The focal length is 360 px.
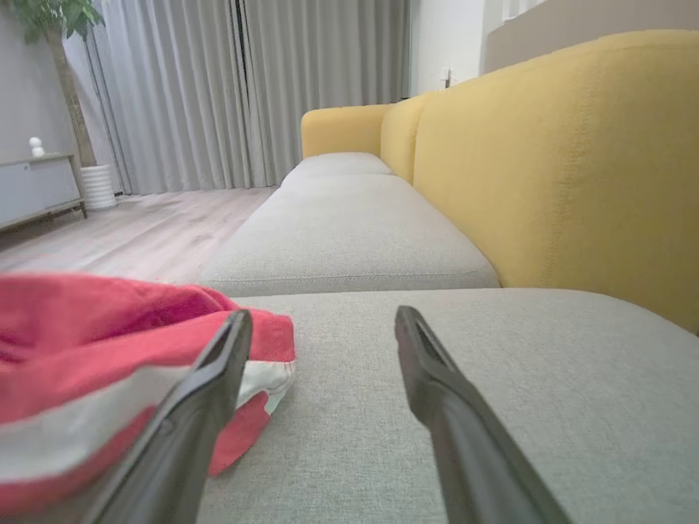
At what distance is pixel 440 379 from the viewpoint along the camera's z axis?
3.04 inches

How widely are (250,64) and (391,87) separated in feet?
4.311

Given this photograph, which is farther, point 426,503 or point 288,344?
point 288,344

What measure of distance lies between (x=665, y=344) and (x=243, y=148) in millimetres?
3707

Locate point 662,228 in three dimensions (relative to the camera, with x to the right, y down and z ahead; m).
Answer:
(0.445, -0.048, 0.538)

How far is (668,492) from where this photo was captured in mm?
199

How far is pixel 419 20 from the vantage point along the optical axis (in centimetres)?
290.7

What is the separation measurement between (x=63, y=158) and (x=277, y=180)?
181.8 centimetres

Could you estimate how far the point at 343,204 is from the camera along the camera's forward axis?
3.152 feet

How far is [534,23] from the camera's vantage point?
121.8 centimetres

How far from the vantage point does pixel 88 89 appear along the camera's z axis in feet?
10.730

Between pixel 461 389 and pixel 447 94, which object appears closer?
pixel 461 389

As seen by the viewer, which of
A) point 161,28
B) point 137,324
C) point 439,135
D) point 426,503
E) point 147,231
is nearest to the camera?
point 426,503

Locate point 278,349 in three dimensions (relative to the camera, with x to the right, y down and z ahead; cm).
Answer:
(-4.8, 6.0, 23.7)

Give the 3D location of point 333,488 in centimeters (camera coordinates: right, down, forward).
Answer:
(-0.9, 13.0, 19.5)

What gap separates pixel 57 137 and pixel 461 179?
3384 mm

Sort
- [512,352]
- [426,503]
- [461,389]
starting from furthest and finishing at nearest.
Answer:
[512,352] → [426,503] → [461,389]

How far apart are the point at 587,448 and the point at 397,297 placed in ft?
0.814

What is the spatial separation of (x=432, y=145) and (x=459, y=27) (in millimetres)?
1071

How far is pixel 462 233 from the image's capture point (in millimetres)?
806

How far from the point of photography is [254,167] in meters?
3.647

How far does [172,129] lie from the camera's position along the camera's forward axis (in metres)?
3.497
